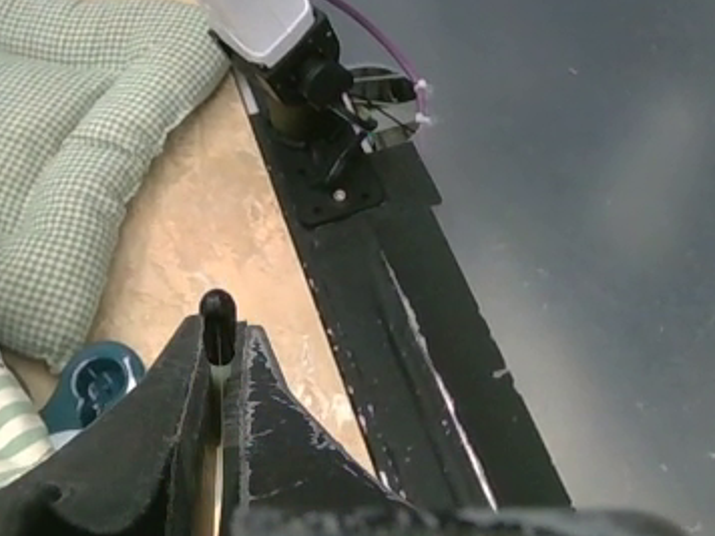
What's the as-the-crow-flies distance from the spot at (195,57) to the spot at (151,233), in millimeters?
160 millimeters.
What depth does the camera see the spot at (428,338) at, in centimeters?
58.3 centimeters.
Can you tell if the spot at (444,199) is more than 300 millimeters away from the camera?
Yes.
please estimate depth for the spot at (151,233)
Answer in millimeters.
626 millimeters.
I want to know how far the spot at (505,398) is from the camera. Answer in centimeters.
56.3 centimeters.
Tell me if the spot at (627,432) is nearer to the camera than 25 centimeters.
No.
